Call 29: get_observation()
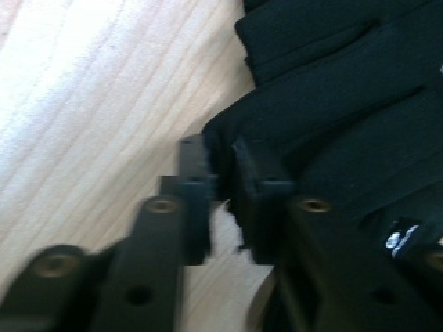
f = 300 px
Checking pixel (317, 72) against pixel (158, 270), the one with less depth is pixel (158, 270).
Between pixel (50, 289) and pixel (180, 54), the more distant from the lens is pixel (180, 54).
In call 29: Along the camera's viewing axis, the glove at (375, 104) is 10 cm out.
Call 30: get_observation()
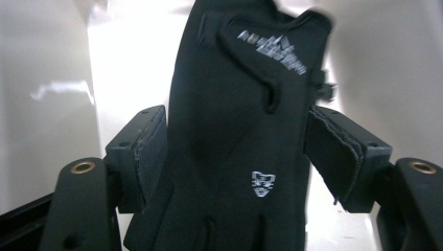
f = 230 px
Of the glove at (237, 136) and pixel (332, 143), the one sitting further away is the glove at (237, 136).
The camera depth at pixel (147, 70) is 16 cm.
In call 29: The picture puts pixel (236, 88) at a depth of 12 cm.
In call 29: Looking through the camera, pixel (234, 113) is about 9 cm away.
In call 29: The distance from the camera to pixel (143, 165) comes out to 11 cm.
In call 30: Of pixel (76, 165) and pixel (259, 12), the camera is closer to pixel (76, 165).
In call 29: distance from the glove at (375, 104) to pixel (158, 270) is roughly 8 cm
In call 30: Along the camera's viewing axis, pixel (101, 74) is 15 cm out.
